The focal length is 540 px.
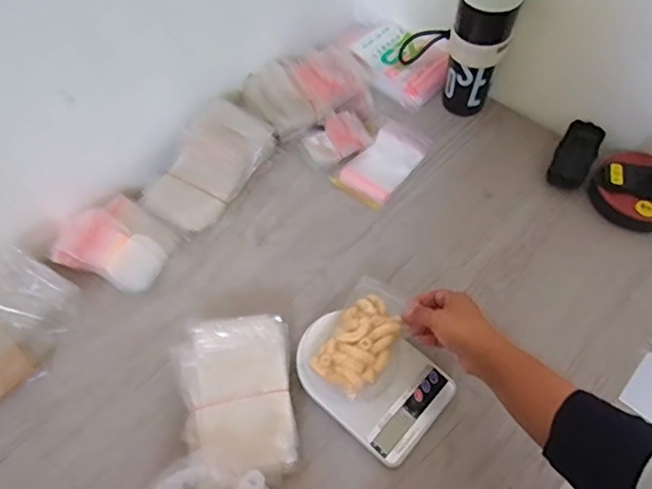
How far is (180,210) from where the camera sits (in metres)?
0.78

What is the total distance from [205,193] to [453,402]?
17.33 inches

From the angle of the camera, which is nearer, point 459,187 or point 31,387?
point 31,387

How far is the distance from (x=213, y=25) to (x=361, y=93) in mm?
296

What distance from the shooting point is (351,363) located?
62.5 centimetres

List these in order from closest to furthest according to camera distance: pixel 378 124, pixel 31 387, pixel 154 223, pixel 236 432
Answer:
pixel 236 432
pixel 31 387
pixel 154 223
pixel 378 124

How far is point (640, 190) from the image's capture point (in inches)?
30.08

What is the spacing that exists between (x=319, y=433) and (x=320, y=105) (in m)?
0.48

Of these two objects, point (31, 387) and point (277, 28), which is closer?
point (31, 387)

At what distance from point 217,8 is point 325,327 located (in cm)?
59.8

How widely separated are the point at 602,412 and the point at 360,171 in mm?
470

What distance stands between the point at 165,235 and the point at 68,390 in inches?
9.39

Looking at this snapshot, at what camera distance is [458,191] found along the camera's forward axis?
80.9 centimetres

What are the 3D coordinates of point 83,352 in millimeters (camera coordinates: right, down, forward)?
(-317, 141, 700)

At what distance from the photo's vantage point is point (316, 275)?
2.492 ft

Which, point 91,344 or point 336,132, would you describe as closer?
point 91,344

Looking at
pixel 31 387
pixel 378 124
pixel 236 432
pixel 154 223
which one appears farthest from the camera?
pixel 378 124

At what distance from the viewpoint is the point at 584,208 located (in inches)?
30.86

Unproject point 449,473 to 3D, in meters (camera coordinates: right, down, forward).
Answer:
(0.141, 0.262, 0.626)

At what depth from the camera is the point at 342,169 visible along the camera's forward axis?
0.83m

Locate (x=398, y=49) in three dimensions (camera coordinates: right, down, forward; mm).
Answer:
(120, -323, 905)

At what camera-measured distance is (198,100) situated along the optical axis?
97.3 centimetres

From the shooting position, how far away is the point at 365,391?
624 mm
